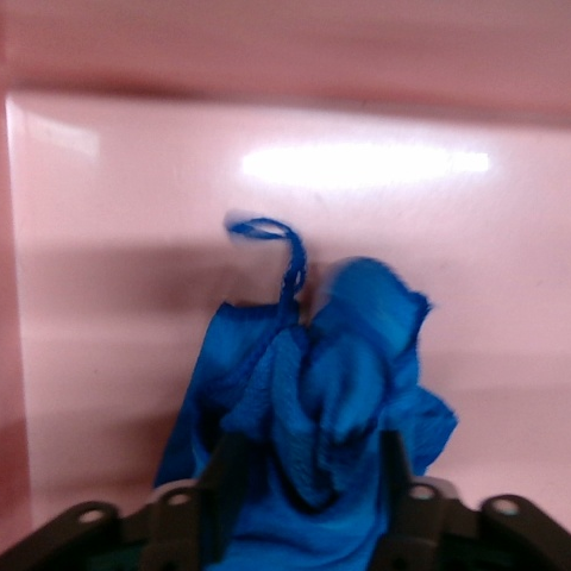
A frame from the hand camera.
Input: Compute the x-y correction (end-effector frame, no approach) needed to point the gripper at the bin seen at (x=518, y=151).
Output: 8.2 centimetres right, 11.1 centimetres up
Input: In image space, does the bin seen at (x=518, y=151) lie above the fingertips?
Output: Yes
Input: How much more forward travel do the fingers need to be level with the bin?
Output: Roughly 3.3 centimetres
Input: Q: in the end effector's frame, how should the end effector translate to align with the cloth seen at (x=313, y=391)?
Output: 0.1 centimetres right, 2.6 centimetres up
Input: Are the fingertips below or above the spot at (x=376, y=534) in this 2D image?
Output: Above
